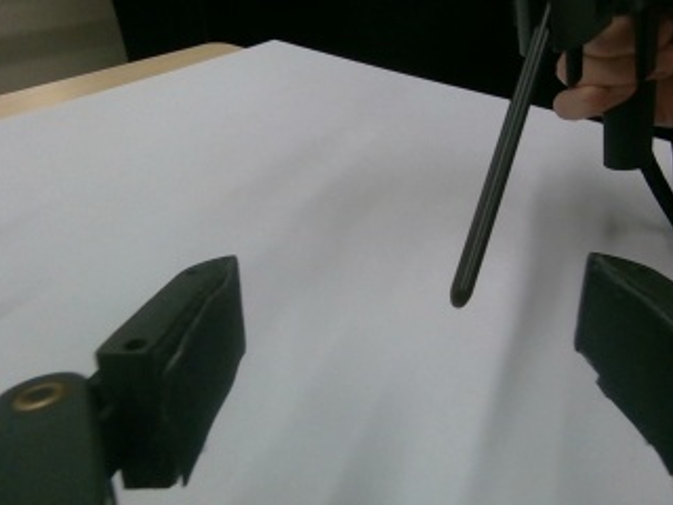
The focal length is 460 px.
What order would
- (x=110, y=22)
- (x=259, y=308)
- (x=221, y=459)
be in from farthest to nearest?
(x=110, y=22) > (x=259, y=308) > (x=221, y=459)

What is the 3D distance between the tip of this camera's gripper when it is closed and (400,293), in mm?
140

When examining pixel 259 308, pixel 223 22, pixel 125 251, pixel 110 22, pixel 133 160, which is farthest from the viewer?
pixel 110 22

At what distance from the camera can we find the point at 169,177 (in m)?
0.326

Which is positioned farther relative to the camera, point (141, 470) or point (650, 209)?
point (650, 209)

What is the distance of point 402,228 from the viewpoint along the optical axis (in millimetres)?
300

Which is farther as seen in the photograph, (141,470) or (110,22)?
(110,22)

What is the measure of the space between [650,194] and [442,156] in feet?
0.580

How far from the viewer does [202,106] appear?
0.429 m

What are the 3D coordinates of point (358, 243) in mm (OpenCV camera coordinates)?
(14, -6, 283)

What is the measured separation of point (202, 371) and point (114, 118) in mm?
381

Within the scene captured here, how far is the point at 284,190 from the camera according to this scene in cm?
32.5

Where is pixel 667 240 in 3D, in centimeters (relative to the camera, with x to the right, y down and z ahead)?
(23.9, -0.8, 31.1)

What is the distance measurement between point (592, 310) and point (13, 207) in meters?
0.318

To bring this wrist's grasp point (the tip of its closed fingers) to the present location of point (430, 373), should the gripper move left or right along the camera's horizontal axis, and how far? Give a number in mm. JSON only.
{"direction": "right", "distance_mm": 26}

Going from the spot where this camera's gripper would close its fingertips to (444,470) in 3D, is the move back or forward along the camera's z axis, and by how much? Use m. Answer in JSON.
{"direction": "forward", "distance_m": 0.061}

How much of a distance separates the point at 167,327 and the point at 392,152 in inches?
13.33

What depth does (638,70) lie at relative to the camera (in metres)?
0.175

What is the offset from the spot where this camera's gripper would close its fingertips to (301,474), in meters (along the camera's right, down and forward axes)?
(-0.030, 0.075, 0.057)

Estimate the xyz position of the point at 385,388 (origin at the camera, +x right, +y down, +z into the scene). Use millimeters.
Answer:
(22, 60, 202)

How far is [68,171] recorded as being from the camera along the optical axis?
0.324m

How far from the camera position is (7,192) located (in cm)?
29.7

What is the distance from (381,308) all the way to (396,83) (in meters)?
0.370

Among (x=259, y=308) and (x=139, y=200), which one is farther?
(x=139, y=200)

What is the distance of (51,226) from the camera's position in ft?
0.901

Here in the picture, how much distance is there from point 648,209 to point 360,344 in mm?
278

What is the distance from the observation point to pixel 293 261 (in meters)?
0.265
